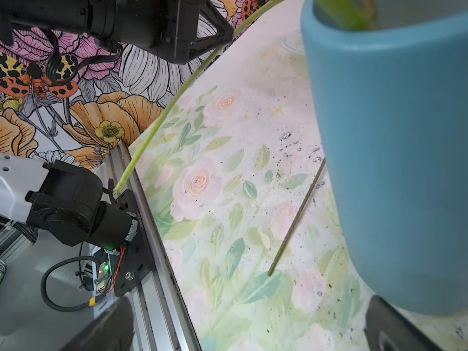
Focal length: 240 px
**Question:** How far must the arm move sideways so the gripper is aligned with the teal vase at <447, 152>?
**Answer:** Right by 54 mm.

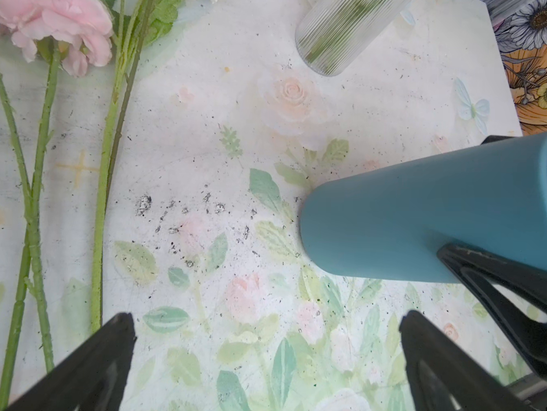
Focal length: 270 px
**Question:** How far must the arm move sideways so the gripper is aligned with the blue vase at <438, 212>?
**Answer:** Right by 106 mm.

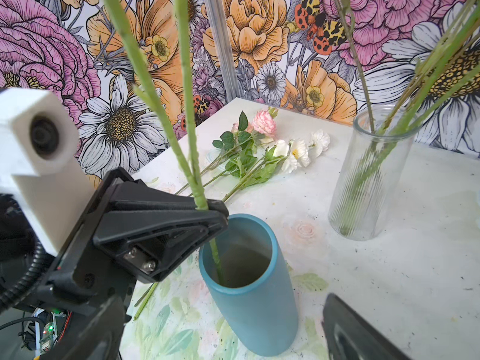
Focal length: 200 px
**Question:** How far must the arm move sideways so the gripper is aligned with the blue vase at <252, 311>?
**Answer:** Right by 26 mm.

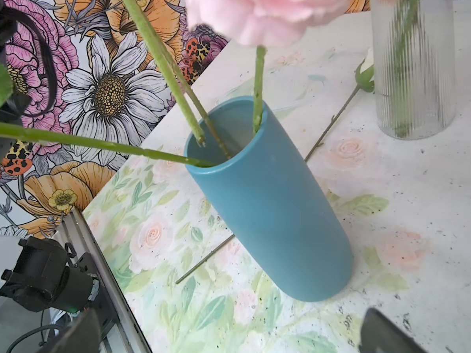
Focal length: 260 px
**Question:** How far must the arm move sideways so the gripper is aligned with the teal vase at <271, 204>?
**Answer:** Right by 32 mm.

